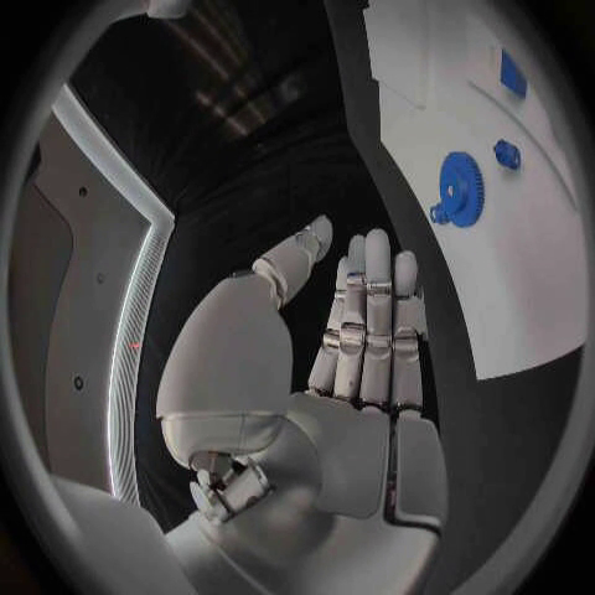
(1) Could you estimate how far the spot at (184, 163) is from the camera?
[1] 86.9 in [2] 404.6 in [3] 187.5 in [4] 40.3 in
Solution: [4]
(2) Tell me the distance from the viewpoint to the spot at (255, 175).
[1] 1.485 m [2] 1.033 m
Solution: [2]
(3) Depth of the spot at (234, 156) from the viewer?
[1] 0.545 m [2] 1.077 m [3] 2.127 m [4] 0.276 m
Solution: [2]
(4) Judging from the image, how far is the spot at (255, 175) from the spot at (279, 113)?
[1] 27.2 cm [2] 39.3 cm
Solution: [2]
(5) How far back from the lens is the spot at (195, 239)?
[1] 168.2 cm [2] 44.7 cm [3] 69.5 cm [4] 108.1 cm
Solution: [4]
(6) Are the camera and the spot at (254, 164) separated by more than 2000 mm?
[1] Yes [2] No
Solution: [2]
